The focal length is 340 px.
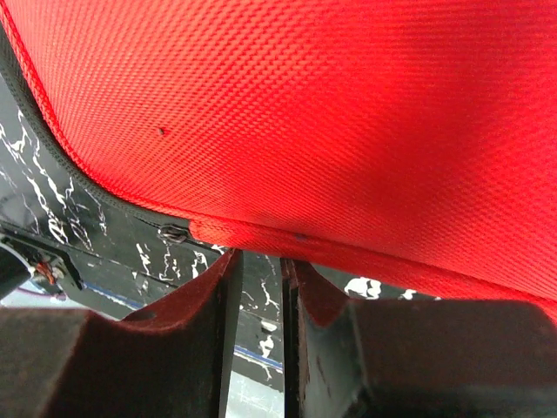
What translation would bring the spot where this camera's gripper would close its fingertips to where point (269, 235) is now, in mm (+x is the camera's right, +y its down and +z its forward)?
(5, -9, -35)

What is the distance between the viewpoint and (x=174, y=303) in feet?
0.27

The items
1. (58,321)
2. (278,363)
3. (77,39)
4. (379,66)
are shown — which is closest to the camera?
(58,321)

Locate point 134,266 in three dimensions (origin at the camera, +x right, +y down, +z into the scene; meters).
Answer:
(-0.154, 0.057, 0.363)

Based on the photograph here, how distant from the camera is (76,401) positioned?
0.03 metres

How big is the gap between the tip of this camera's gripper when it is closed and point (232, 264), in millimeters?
28

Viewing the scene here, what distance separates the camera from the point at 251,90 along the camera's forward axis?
0.264ft

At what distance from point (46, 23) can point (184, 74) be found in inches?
1.80

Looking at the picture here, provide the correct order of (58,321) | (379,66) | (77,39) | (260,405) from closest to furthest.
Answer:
(58,321)
(379,66)
(77,39)
(260,405)

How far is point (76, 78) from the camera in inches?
3.94

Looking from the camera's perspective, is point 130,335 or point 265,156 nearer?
point 130,335

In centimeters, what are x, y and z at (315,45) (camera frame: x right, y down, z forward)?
(0.7, -3.4, 7.0)

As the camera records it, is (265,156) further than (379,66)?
Yes

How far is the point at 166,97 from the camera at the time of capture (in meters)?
0.09

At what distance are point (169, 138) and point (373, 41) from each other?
6.2 centimetres

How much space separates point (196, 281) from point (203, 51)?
61 millimetres

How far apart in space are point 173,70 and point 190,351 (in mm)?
65

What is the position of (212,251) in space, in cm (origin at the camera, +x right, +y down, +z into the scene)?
(-5.5, 3.2, 28.6)

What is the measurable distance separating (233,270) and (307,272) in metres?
0.03

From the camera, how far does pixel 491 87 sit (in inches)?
2.53

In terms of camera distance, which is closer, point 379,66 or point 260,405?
point 379,66

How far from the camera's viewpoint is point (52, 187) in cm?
34.2

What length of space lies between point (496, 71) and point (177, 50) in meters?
0.07

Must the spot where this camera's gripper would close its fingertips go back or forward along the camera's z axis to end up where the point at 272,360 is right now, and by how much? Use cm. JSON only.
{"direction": "forward", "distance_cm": 20.7}

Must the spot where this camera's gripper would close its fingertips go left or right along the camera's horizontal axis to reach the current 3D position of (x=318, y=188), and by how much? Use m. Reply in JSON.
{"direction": "right", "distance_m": 0.019}

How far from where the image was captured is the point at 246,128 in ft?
0.29

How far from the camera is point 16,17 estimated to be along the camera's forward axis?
0.10 meters
